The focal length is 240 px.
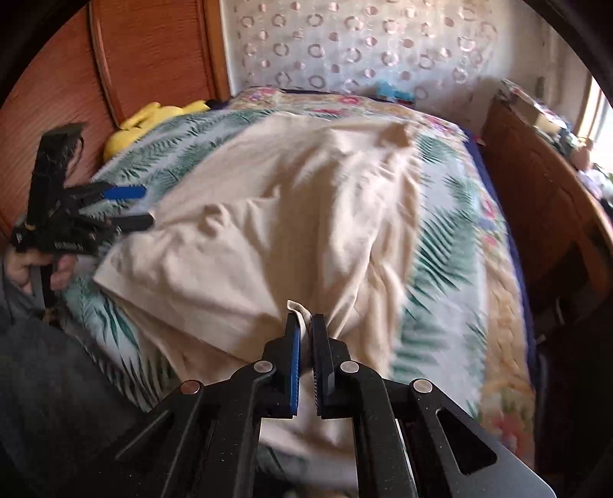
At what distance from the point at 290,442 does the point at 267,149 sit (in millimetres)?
332

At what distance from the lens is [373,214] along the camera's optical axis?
21.0 cm

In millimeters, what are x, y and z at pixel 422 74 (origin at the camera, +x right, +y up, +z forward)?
(965, 1543, 1309)

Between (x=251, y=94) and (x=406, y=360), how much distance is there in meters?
1.626

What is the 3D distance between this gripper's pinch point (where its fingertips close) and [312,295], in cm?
4.1

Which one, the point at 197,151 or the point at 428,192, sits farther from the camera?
the point at 197,151

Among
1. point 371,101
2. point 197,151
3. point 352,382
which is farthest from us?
point 371,101

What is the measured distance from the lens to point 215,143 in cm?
35.9

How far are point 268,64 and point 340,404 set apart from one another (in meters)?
2.491

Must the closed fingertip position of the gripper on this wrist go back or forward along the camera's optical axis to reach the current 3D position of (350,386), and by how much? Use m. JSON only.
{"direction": "back", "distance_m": 0.057}

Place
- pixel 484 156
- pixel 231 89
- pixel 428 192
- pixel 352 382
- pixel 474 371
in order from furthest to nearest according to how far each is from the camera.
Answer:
pixel 231 89 → pixel 484 156 → pixel 428 192 → pixel 474 371 → pixel 352 382

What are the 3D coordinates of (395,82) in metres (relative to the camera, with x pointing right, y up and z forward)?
(0.759, 1.516, 1.477)

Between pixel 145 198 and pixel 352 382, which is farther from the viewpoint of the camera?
pixel 145 198

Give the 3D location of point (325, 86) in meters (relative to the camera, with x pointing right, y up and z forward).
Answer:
(0.176, 1.582, 1.711)

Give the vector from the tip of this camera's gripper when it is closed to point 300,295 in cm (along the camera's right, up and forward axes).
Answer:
(-0.4, 1.2, 4.1)

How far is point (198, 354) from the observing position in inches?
5.83

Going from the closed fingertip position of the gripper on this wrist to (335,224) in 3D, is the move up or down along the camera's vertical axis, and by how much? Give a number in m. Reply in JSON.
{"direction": "up", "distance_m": 0.067}

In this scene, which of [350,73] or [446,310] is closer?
[446,310]

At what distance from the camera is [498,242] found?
55.4cm

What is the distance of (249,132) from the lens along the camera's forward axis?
0.343m

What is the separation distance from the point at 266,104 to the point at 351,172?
51.28 inches

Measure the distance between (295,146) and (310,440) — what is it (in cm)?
31.5

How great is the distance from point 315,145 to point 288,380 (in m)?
0.274

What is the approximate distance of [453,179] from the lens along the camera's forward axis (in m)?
0.285

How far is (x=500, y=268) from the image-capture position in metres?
0.495

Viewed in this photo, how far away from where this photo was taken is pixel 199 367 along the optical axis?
14.3 centimetres

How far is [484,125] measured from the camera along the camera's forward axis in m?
1.382
